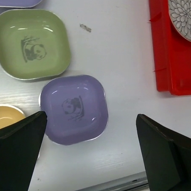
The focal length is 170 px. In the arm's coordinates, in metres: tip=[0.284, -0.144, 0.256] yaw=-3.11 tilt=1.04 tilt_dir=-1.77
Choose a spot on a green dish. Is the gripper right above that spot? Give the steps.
Green dish: pixel (31, 44)
Going straight down, the gripper lands at: (56, 115)
Error right in the picture ≈ -0.061 m
Error up in the picture ≈ 0.156 m
Picture right, in the arm's axes = (cos(yaw), sin(yaw)) = (cos(-3.11), sin(-3.11)) = (-1.000, -0.032)
Picture up, in the arm's axes = (-sin(yaw), cos(yaw)) = (0.032, -1.000)
Move = error right · picture right + error up · picture up = -0.061 · (-1.000, -0.032) + 0.156 · (0.032, -1.000) = (0.066, -0.154) m
New position = tip + move = (0.284, -0.144) + (0.066, -0.154) = (0.350, -0.298) m
Distance to move = √(0.066² + (-0.154)²) = 0.168 m
Lined up (within 0.02 m)? 0.168 ≥ 0.02, so no
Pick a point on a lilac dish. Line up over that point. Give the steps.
Lilac dish: pixel (74, 108)
Going straight down, the gripper lands at: (56, 115)
Error right in the picture ≈ 0.041 m
Error up in the picture ≈ 0.016 m
Picture right, in the arm's axes = (cos(yaw), sin(yaw)) = (cos(-3.11), sin(-3.11)) = (-1.000, -0.032)
Picture up, in the arm's axes = (-sin(yaw), cos(yaw)) = (0.032, -1.000)
Move = error right · picture right + error up · picture up = 0.041 · (-1.000, -0.032) + 0.016 · (0.032, -1.000) = (-0.040, -0.017) m
New position = tip + move = (0.284, -0.144) + (-0.040, -0.017) = (0.244, -0.161) m
Distance to move = √((-0.040)² + (-0.017)²) = 0.043 m
Lined up to begin with (within 0.02 m)? 0.043 ≥ 0.02, so no
